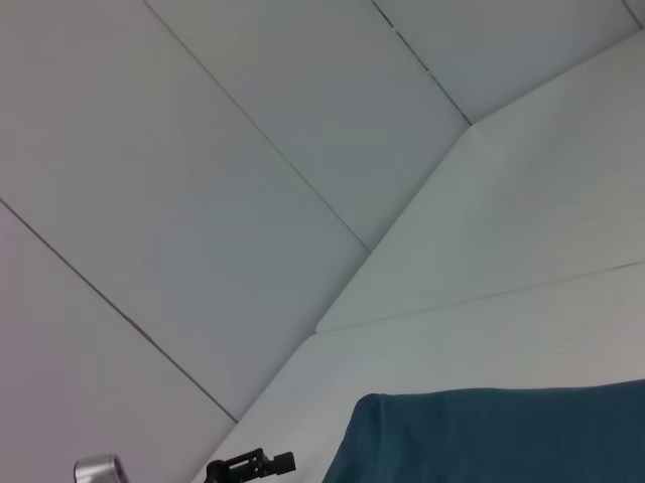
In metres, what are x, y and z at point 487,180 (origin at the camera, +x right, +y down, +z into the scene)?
(0.244, -0.098, 0.942)

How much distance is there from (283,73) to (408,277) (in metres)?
0.468

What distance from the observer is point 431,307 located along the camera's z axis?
0.730 meters

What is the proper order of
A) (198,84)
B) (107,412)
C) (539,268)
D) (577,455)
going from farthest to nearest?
1. (198,84)
2. (107,412)
3. (539,268)
4. (577,455)

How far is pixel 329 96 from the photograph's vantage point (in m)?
1.139

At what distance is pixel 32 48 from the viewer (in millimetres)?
898

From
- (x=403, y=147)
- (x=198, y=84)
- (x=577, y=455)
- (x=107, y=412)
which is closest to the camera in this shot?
(x=577, y=455)

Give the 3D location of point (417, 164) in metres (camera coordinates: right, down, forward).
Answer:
(0.177, -0.158, 1.208)

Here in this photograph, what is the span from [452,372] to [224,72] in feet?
2.255

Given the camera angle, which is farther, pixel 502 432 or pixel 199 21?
pixel 199 21

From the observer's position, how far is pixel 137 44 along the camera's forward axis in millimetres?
979

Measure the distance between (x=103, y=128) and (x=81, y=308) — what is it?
0.273 metres

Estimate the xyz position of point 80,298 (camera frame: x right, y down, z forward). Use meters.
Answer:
(-0.347, 0.076, 0.859)

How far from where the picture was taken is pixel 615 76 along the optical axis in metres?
0.890

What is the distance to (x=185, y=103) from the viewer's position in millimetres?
999

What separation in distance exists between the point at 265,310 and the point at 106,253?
0.849ft

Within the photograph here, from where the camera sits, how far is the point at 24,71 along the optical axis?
886mm

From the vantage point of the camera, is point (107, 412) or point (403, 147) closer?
point (107, 412)

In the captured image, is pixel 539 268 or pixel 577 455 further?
pixel 539 268

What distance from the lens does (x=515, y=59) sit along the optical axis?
1121mm

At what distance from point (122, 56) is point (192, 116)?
136mm

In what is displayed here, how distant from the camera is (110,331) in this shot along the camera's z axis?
2.849 feet

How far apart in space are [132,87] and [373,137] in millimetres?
446
